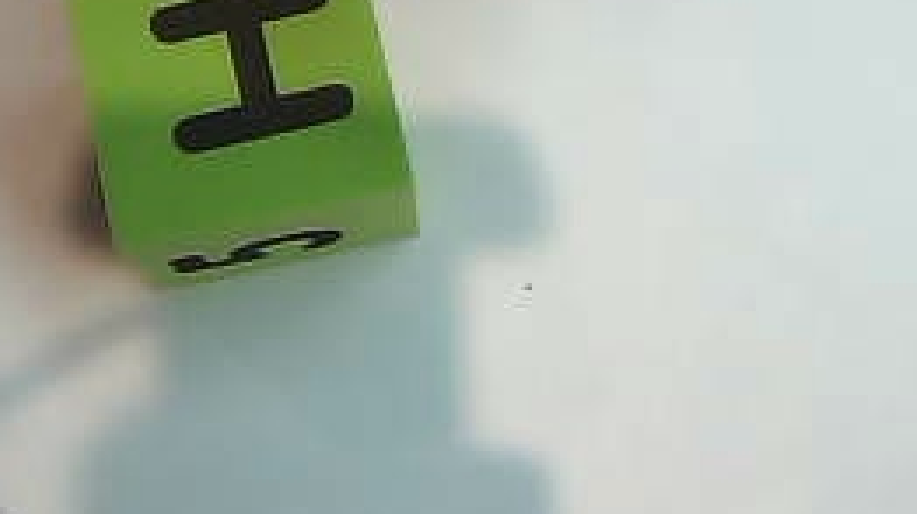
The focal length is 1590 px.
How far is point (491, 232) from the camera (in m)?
0.317
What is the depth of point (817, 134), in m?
0.324
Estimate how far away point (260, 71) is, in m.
0.271
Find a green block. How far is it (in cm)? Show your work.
Location: (232, 57)
Edges: (96, 133), (385, 76)
Size in the image = √((385 - 96)² + (133 - 76)²) = 295 px
Actual size ≈ 4.9 cm
Depth = focal length · actual size / size in the image = 1590 · 4.9 / 295 = 26.4 cm
